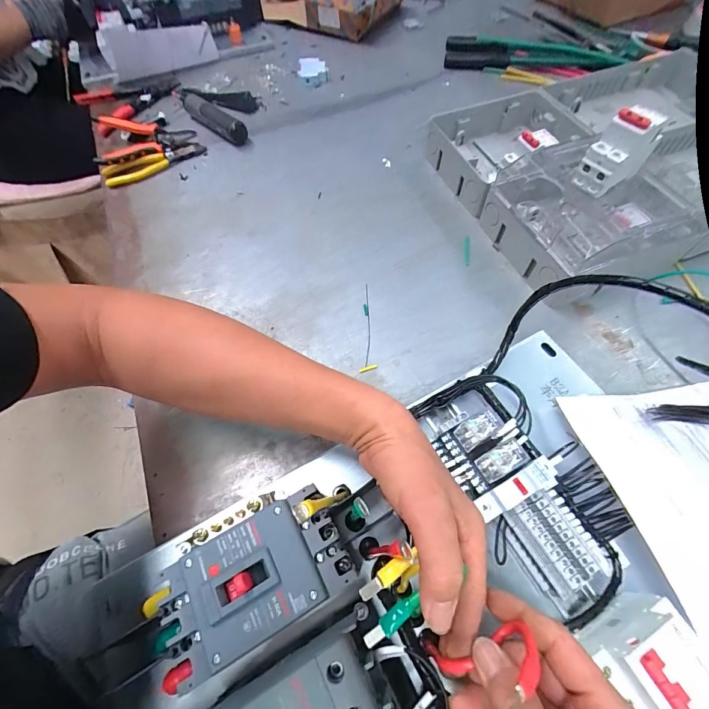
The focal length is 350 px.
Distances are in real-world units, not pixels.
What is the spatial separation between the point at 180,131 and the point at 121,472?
0.870 m

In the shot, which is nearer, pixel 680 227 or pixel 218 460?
pixel 218 460

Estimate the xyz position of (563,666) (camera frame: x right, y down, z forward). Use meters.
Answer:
(0.124, 0.185, 0.209)

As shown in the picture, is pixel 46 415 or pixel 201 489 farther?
pixel 46 415

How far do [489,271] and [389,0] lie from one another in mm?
908

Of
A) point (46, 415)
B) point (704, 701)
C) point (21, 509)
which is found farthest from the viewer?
point (46, 415)

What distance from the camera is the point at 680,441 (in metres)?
0.344

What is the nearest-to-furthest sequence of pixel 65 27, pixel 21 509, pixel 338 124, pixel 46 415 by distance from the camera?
pixel 338 124 → pixel 65 27 → pixel 21 509 → pixel 46 415

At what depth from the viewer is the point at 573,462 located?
12.30 inches

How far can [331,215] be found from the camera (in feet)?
1.733

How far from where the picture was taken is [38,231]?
85.8 cm

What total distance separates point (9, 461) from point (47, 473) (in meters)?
0.103

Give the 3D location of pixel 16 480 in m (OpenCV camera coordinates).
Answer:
(-0.888, 0.331, 0.927)

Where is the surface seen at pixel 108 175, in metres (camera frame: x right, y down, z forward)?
(-0.388, -0.283, 0.557)

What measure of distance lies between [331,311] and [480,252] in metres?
0.227

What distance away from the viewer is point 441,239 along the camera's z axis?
50.6cm

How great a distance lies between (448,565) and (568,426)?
237mm

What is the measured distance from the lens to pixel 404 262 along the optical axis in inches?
19.22

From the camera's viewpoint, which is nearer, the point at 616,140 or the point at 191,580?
the point at 191,580

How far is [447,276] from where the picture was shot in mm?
476

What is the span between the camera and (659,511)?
0.312 m

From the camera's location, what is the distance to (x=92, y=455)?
98.5cm

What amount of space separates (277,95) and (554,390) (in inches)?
28.35
